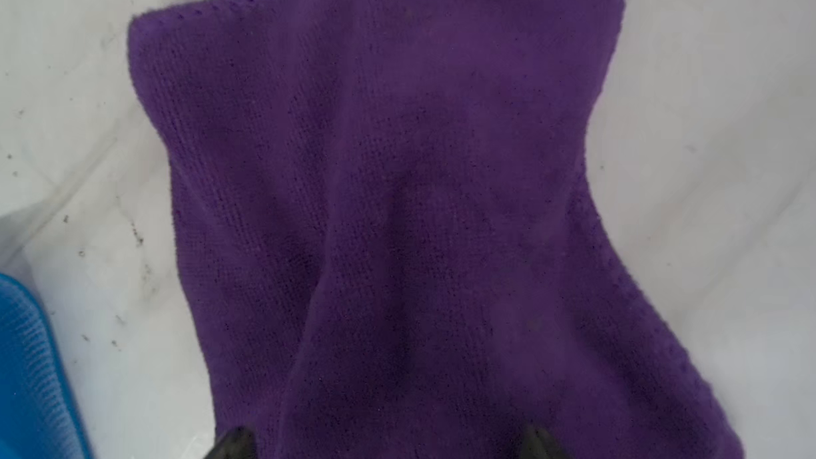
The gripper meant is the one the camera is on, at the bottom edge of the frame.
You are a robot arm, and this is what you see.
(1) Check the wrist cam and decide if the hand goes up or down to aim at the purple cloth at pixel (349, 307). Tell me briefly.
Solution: Up, toward the purple cloth.
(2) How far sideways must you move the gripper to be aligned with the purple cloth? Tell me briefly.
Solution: Probably 1.0 cm left.
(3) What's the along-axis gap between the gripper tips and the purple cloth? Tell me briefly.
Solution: That'd be 1.6 cm.
